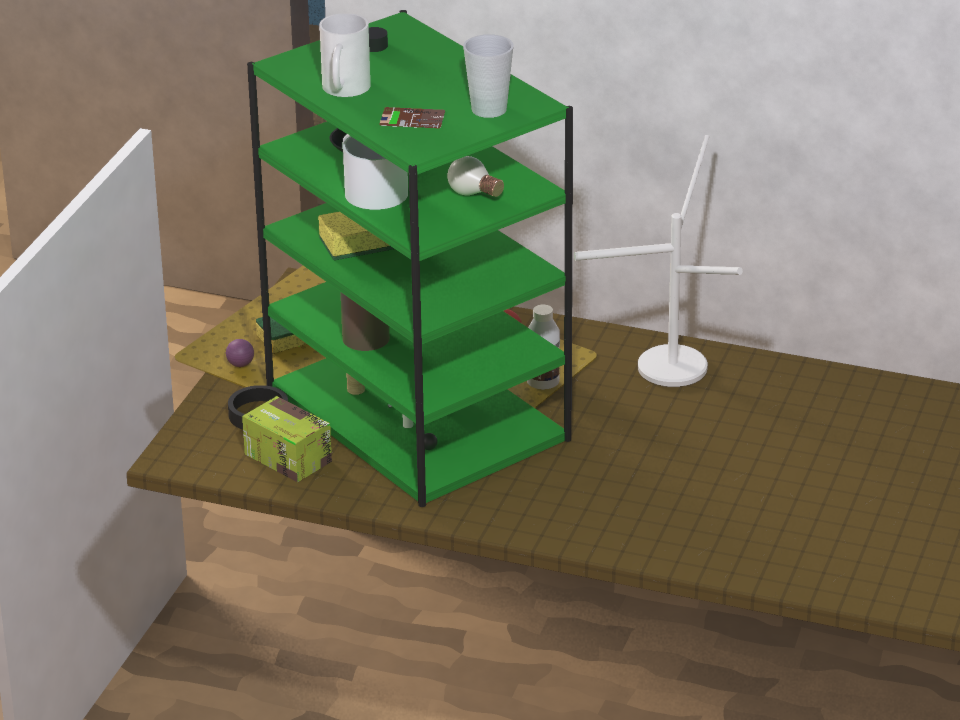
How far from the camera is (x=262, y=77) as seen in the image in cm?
430.7

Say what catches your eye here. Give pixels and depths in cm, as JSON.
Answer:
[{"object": "cap", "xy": [377, 39], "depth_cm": 433.5}, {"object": "mug", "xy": [371, 177], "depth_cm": 420.5}]

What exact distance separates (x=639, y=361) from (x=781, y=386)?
0.735 feet

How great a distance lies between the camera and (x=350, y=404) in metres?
4.556

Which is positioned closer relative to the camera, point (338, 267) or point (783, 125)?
point (338, 267)

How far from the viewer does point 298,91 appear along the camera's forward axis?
13.926 feet

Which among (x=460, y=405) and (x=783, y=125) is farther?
(x=783, y=125)

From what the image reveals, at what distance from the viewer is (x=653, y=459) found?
14.608ft

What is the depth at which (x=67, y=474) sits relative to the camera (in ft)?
15.808

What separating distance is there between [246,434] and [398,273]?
1.131 ft

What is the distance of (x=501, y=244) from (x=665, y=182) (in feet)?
1.813

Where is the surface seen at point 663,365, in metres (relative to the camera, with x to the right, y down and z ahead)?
(0.285, 0.009, 4.644)

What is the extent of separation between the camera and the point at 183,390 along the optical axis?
5.902m

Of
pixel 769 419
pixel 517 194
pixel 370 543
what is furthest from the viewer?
pixel 370 543

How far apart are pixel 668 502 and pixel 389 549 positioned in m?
1.181

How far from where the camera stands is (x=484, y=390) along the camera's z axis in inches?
170.66

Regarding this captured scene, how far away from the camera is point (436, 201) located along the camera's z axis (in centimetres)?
425.0

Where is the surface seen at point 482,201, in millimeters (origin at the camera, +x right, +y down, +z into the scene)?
(4, -225, 4248)
